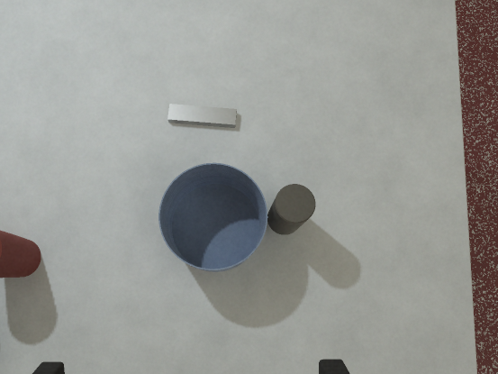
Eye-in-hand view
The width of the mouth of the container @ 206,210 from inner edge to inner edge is 11.0 cm.
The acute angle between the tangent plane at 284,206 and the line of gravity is 90 degrees.
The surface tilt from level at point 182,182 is 89 degrees.
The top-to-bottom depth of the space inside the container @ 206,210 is 7.5 cm.
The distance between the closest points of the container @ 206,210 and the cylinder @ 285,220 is 0.7 cm.
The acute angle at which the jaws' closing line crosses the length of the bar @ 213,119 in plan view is 7 degrees.
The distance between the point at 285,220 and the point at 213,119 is 17.7 cm.
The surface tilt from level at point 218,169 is 89 degrees.
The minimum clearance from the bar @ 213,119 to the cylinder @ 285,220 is 11.0 cm.
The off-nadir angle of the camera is 15 degrees.
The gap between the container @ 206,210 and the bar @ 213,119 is 7.4 cm.
